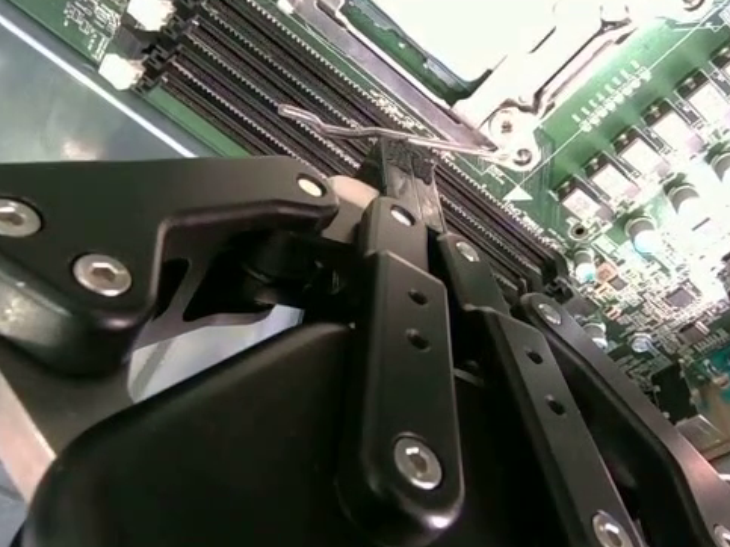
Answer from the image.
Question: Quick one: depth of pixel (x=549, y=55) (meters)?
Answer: Pixel (x=549, y=55) sits about 0.160m away.

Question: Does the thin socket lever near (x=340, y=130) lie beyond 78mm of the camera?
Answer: yep

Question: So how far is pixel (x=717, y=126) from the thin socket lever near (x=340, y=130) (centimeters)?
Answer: Straight line: 10.7cm.

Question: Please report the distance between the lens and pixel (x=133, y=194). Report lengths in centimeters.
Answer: 8.8cm.

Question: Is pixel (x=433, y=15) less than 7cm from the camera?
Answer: nope

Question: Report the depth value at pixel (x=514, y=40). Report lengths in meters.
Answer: Depth: 0.158m.

